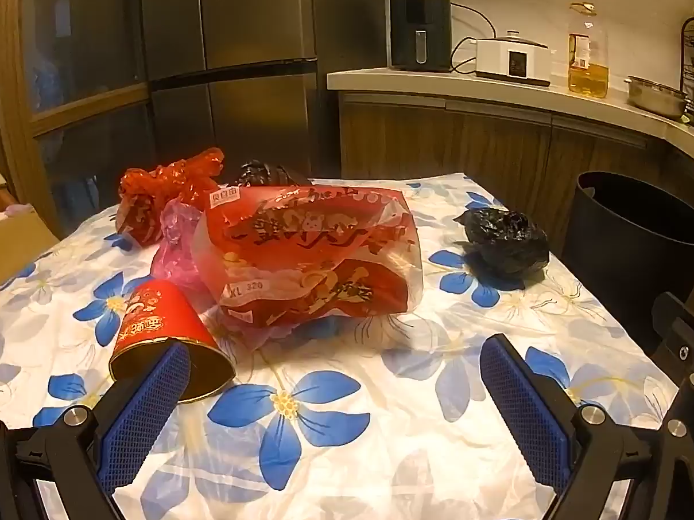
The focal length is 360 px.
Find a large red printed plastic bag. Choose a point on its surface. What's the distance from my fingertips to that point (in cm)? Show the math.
Where the fingertips would meet: at (332, 336), depth: about 13.1 cm
Large red printed plastic bag: at (318, 252), depth: about 21.9 cm
Forward = object depth - fingertip depth = 21.9 - 13.1 = 8.8 cm
Right of the fingertips: about -0.9 cm
Down from the fingertips: about -3.0 cm
Distance = sqrt(forward^2 + right^2 + down^2) = sqrt(8.8^2 + (-0.9)^2 + (-3.0)^2) = 9.3 cm
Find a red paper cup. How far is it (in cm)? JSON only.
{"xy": [163, 328], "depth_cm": 20.2}
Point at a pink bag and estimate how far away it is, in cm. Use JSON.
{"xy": [181, 235], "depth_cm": 29.1}
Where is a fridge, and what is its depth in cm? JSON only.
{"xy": [232, 11], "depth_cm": 84.8}
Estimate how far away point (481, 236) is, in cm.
32.1
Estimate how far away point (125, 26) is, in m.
1.043
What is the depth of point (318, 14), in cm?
85.6
